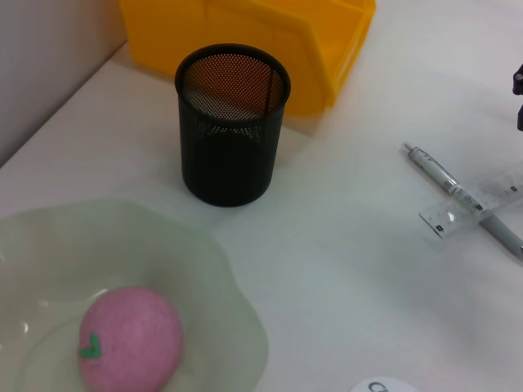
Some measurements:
<question>Seen from the camera, which is farther off, the yellow trash can at (245,32) or the pen holder at (233,123)?</question>
<answer>The yellow trash can</answer>
<question>how long is the thing, the pen holder at (233,123)</question>
<answer>~13cm</answer>
<question>the pen holder at (233,123) how wide</question>
<answer>~8cm</answer>
